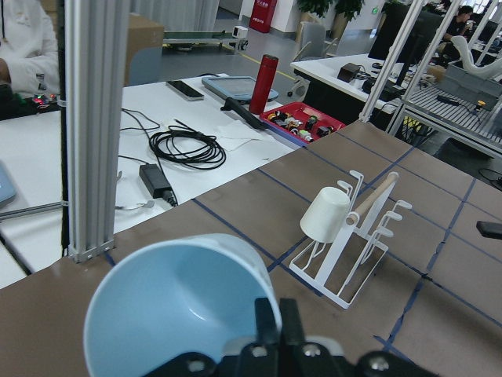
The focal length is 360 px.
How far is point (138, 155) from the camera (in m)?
1.019
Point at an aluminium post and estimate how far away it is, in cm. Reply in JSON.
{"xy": [94, 126], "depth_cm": 46.6}
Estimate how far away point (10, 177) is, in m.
0.819
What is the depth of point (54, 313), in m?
0.511
